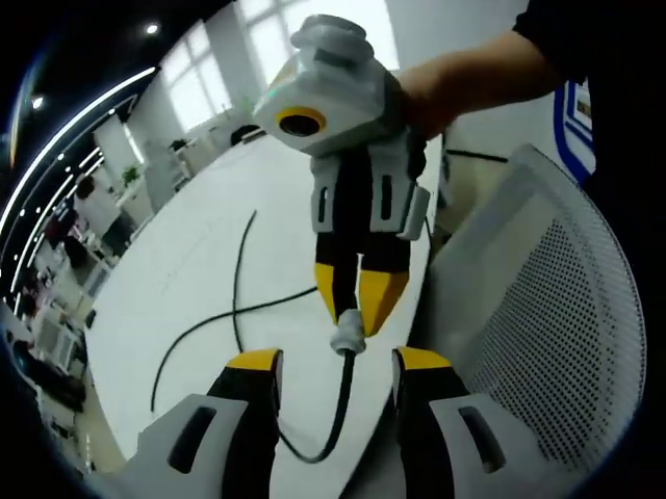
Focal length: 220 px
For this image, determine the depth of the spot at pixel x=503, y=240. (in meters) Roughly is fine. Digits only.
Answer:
0.17
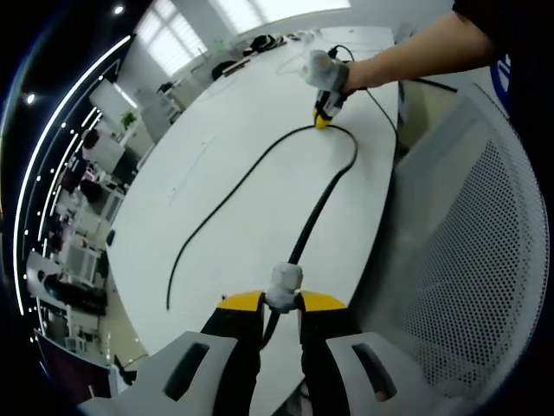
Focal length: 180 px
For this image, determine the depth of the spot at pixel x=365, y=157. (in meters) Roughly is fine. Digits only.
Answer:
0.33
